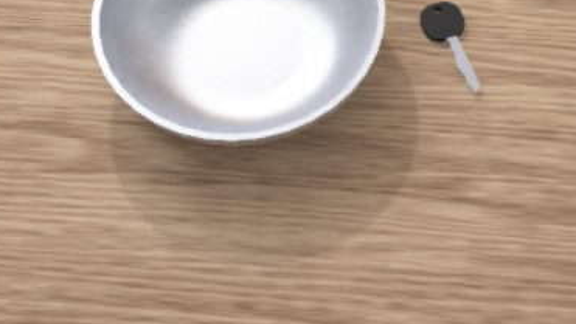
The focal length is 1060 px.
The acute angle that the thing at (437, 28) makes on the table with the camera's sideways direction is 72°.
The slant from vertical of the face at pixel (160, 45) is 62°.
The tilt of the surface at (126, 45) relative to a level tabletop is 48°.
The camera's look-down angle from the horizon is 63°.
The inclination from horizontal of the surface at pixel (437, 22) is 0°.
